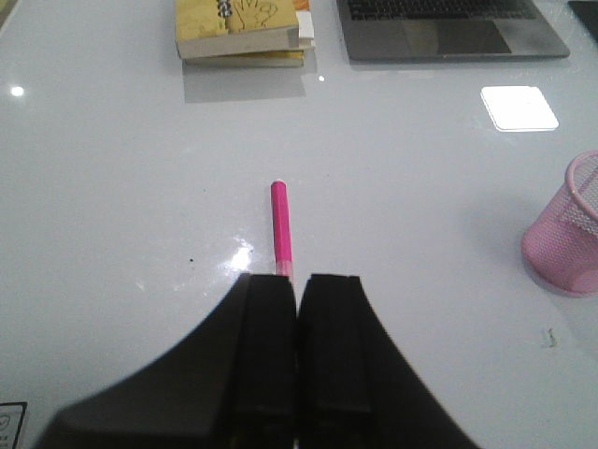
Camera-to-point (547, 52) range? 61.5 cm
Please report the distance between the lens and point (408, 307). 39.2 cm
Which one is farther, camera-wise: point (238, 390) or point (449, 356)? Point (449, 356)
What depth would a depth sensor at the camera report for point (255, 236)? 43.2 cm
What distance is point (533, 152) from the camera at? 51.0 cm
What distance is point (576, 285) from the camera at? 38.9 cm
